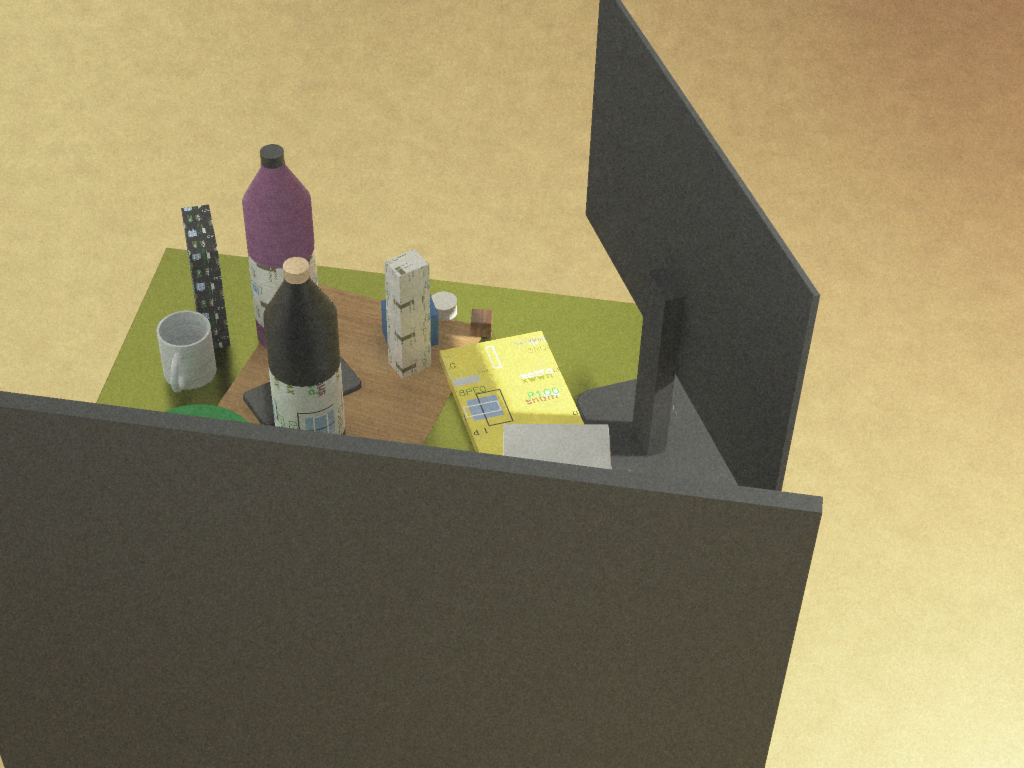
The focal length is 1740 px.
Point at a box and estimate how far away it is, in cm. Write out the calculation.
Position in the image: (408, 313)
Edge pixels: (386, 314), (429, 313)
Size in the image = sqrt((429 - 386)^2 + (314 - 313)^2) = 43 px
Real size: about 5.6 cm
Depth = focal length * real size / size in the image = 1740 * 5.6 / 43 = 226.6 cm
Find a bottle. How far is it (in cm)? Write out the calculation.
Position in the image: (275, 228)
Edge pixels: (247, 248), (313, 241)
Size in the image = sqrt((313 - 247)^2 + (248 - 241)^2) = 66 px
Real size: about 8.6 cm
Depth = focal length * real size / size in the image = 1740 * 8.6 / 66 = 226.7 cm
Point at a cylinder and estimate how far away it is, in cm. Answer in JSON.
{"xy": [445, 305], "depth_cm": 240.0}
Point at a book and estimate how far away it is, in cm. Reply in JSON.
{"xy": [507, 387], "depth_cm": 229.4}
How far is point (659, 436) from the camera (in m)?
2.204
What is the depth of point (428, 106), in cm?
405.2
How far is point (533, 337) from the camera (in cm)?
236.2
